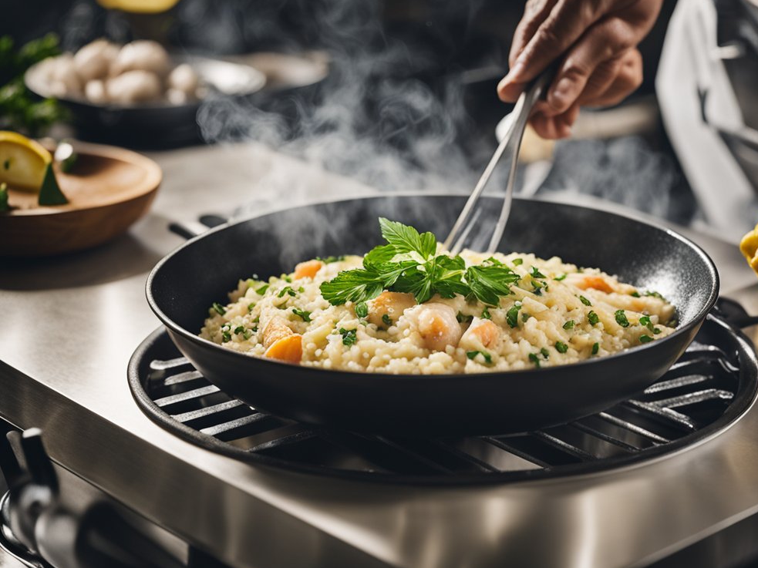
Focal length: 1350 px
Between the parsley sprig near (417, 272) and the bowl of mushrooms near (139, 90), the one more in the foreground is the parsley sprig.
The distance from the camera to the white mushroom near (142, 58) is 115.9 cm.
A straight line from the bowl of mushrooms near (139, 90) to the white mushroom near (142, 58) would be 5.7 cm long.
The distance from the camera to the spot at pixel (430, 525) comes out to 57.0 cm.
The distance from the camera to the spot at pixel (587, 546) is 56.0 cm.
Of the spot at pixel (547, 99) and the spot at pixel (579, 372), the one sitting further away is the spot at pixel (547, 99).
Measured point to point, the parsley sprig near (417, 272) and the spot at pixel (547, 99) are 17.6 cm apart.
The spot at pixel (579, 372) and the spot at pixel (430, 525) sit about 9.1 cm from each other.
